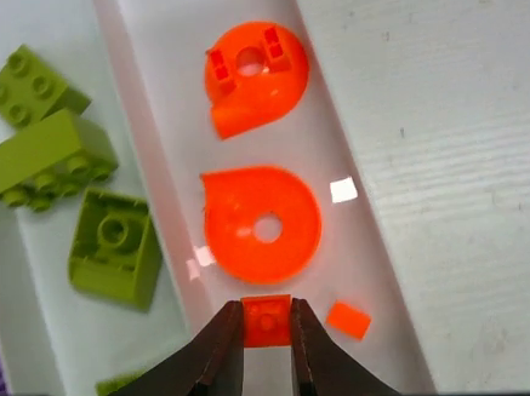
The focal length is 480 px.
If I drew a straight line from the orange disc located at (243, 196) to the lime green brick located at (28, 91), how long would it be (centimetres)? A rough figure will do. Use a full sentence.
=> The actual distance between the orange disc located at (243, 196) and the lime green brick located at (28, 91) is close to 11 centimetres.
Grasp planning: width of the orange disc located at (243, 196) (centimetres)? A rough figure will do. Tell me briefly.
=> The orange disc located at (243, 196) is roughly 5 centimetres across.
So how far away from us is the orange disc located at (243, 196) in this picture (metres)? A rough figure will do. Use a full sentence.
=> The depth of the orange disc located at (243, 196) is 0.20 metres.
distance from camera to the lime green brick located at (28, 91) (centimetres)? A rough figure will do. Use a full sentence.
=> The lime green brick located at (28, 91) is at a depth of 21 centimetres.
